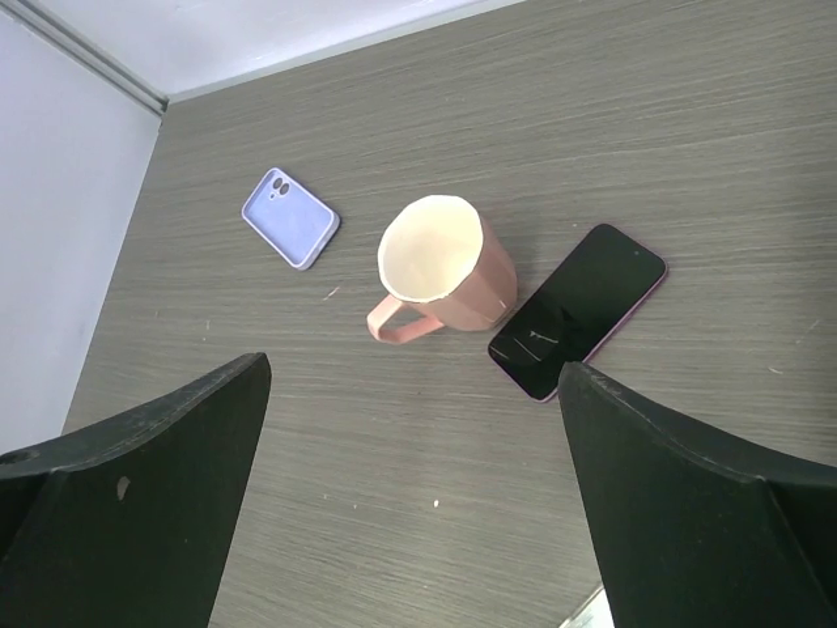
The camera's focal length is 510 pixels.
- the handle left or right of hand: left
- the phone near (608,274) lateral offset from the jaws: right 149mm
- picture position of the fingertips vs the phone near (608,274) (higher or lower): lower
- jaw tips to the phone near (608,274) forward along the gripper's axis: 198mm
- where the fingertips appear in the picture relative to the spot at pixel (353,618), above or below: above
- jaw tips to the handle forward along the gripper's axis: 163mm
